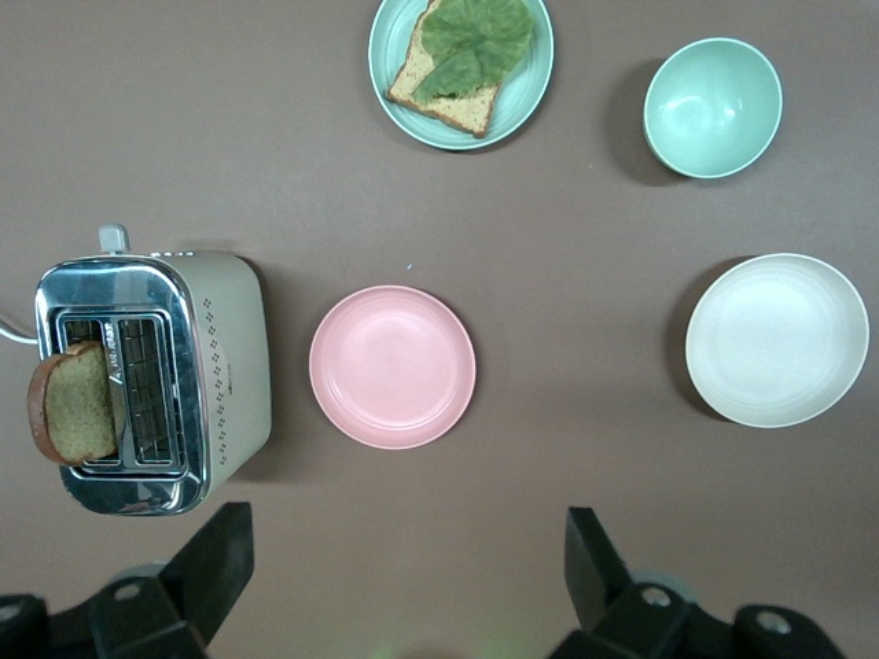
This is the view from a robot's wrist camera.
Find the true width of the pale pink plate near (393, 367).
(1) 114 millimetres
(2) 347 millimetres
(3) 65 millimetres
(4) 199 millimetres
(4)
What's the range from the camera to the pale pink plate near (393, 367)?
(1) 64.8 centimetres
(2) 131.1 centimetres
(1)
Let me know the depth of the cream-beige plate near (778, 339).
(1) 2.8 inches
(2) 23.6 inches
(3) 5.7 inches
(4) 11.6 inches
(2)
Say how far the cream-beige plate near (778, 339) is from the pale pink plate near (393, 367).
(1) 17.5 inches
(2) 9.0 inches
(1)
